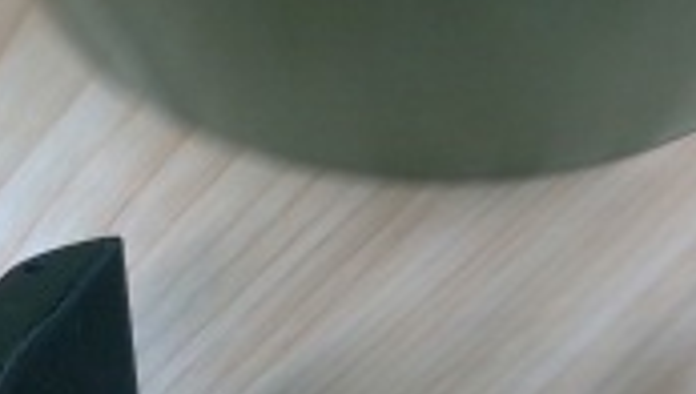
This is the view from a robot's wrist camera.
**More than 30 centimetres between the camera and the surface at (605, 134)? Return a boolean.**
false

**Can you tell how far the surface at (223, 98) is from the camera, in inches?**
5.5 inches

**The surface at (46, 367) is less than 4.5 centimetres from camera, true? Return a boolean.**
false

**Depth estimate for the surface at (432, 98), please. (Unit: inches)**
5.2 inches

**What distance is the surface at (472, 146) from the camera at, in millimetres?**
132 millimetres

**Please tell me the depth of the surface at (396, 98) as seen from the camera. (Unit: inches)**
5.4 inches

